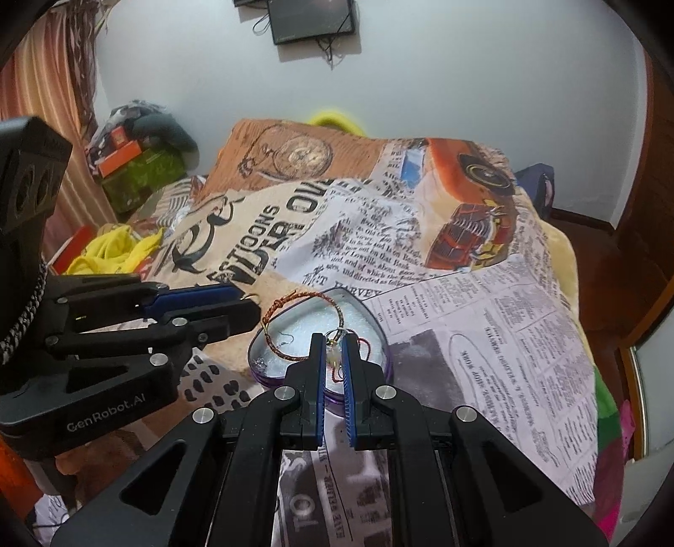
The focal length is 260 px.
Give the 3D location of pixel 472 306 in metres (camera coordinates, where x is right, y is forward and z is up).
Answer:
(0.131, 0.212, -0.026)

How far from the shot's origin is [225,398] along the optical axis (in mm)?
178

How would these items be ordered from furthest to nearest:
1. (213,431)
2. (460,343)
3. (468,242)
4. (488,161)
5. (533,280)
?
(488,161) > (468,242) > (533,280) > (460,343) > (213,431)

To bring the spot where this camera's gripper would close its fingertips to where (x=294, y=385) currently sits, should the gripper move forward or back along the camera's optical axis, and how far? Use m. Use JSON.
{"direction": "back", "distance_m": 0.045}

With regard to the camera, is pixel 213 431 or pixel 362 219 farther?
pixel 362 219

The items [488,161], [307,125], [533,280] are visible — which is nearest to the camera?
[533,280]

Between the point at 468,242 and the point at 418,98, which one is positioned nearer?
the point at 468,242

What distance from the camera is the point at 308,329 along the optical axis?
0.659ft

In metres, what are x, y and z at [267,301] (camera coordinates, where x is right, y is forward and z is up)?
(-0.059, 0.249, -0.023)

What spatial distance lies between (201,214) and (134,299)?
17.49 inches

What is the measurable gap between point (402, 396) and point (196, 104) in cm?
177.1

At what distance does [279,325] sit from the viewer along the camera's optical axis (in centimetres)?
20.1

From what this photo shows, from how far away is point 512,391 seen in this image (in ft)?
0.487

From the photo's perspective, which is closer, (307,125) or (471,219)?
(471,219)

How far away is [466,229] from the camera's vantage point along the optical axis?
11.71 inches

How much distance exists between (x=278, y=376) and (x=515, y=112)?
1528 millimetres

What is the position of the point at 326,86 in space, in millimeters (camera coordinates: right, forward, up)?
(-9, 1053, 964)

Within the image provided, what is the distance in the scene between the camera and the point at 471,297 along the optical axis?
22.0 centimetres

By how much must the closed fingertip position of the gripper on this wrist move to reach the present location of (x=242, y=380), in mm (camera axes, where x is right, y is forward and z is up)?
(-71, 63, -46)

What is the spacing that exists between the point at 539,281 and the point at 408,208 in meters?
0.196

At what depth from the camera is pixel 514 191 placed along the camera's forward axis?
44.5 cm

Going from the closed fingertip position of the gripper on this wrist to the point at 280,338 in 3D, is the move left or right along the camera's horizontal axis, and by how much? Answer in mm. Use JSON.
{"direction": "left", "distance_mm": 38}

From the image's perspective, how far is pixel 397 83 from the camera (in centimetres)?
96.7

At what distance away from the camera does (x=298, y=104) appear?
1.147m

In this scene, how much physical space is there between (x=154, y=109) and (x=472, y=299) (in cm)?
186.4

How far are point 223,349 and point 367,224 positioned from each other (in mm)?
209

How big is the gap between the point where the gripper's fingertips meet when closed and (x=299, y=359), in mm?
61
